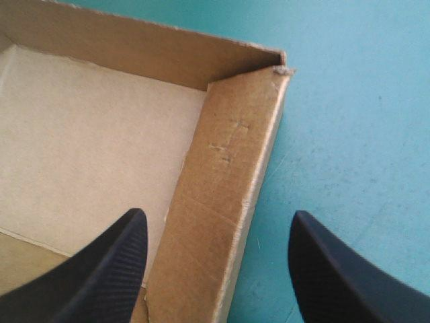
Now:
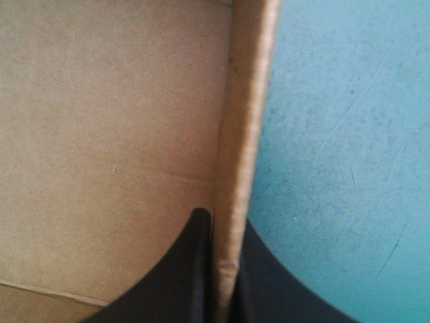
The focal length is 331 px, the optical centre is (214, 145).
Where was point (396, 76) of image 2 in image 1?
[294, 168]
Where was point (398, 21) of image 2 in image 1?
[297, 128]
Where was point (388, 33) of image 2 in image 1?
[289, 136]
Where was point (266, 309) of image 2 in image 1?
on the gripper
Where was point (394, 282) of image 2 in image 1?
out of view
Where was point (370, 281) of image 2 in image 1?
out of view
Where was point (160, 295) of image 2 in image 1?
on the gripper
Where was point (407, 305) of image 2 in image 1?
out of view
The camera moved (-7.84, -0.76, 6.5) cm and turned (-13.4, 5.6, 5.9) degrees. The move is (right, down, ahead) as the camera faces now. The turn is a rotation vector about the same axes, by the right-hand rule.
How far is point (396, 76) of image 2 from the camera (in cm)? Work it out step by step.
Match in image 1: (294, 168)
Lens distortion: small
With the camera's turn undone = (294, 168) rotated by (13.4, -5.6, -5.9) degrees = (259, 84)
Disparity in x = 259 - 396 = -137 px
Pixels from centre = 259 - 214 = 45 px
Depth = (focal length × move right - pixels from centre × move ahead) / disparity = (331 × (-7.84) - 45 × 6.5) / (-137) = (-2595.04 - 292.5) / (-137) = -2887.54 / (-137) = 21.1 cm
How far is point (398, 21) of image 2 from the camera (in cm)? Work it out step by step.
Match in image 1: (297, 128)
Lens distortion: small
With the camera's turn undone = (297, 128) rotated by (13.4, -5.6, -5.9) degrees = (260, 42)
Disparity in x = 260 - 398 = -138 px
Pixels from centre = 260 - 214 = 46 px
Depth = (focal length × move right - pixels from centre × move ahead) / disparity = (331 × (-7.84) - 46 × 6.5) / (-138) = (-2595.04 - 299) / (-138) = -2894.04 / (-138) = 21.0 cm
